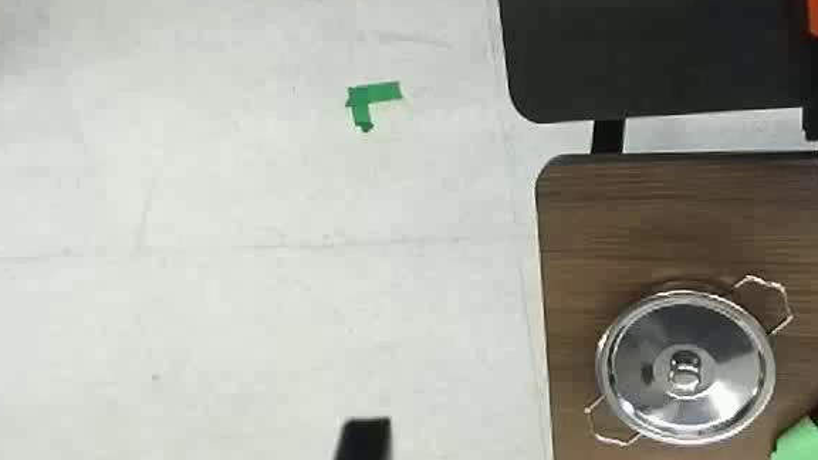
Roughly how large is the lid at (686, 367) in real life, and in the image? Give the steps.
Actual size ~ 10.4 cm
Edges: (595, 367), (774, 367)
Size in the image = 774 - 595 = 179 px
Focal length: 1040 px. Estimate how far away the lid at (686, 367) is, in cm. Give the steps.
Depth = focal length * actual size / size in the image = 1040 * 10.4 / 179 = 60.4 cm
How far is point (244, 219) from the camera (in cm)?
155.4
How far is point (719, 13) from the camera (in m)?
0.510
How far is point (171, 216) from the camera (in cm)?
158.2
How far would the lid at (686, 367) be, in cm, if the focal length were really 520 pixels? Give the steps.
Depth = focal length * actual size / size in the image = 520 * 10.4 / 179 = 30.2 cm
